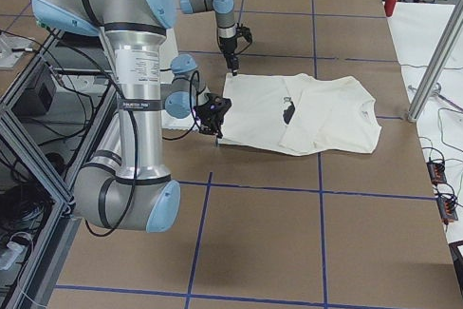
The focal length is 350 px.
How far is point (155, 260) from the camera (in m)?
1.086
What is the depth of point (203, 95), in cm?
111.7
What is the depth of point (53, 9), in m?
0.634
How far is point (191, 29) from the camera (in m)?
1.837
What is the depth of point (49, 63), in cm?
183.3
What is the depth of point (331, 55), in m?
1.711
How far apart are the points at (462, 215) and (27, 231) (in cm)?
213.4
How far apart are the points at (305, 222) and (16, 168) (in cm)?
197.3
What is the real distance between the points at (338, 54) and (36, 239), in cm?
186.3
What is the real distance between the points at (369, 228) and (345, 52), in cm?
99.1
